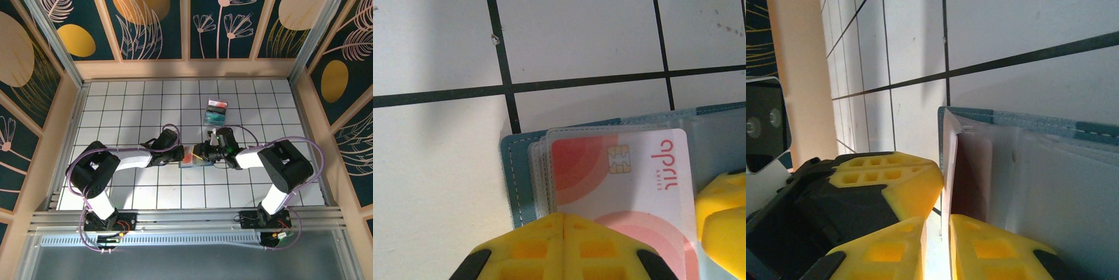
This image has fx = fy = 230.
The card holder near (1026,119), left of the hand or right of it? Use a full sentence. From the hand's current position, the card holder near (1026,119) is to the right.
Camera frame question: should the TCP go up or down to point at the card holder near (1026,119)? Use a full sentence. In the gripper's camera frame, the direction toward the card holder near (1026,119) is up.
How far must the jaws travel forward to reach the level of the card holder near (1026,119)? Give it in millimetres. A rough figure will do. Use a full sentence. The forward offset of the card holder near (1026,119) from the gripper's fingertips along the gripper's pointing direction is 25 mm.
